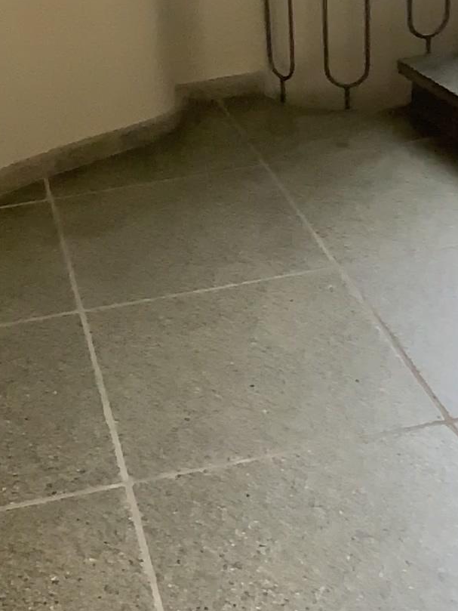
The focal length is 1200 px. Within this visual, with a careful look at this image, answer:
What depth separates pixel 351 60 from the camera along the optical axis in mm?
4343

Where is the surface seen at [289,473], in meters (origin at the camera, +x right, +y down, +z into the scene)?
(0.12, 0.33, 2.39)

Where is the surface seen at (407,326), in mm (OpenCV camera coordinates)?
(420, 48, 2841)

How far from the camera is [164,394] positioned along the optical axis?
266cm

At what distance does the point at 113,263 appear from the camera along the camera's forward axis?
3.22 metres

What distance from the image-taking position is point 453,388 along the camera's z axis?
2.61m

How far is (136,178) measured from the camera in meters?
3.73

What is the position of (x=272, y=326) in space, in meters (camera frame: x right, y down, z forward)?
(0.10, 0.05, 2.88)

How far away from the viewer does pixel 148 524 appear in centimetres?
228

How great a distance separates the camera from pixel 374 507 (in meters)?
2.28

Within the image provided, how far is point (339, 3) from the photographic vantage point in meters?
4.26

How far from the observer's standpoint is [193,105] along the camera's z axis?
4228 mm
